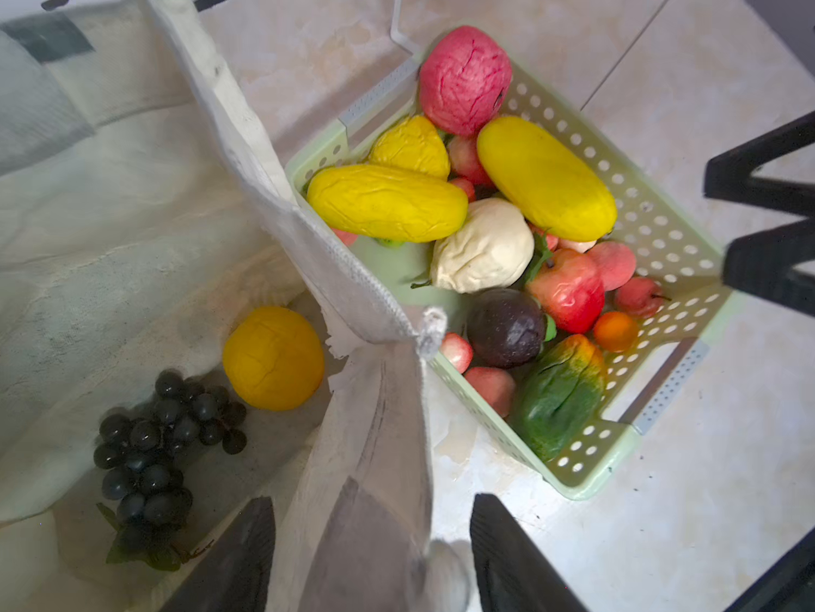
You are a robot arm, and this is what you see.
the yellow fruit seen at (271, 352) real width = 6.9 cm
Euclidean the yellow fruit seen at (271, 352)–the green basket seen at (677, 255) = 32.5 cm
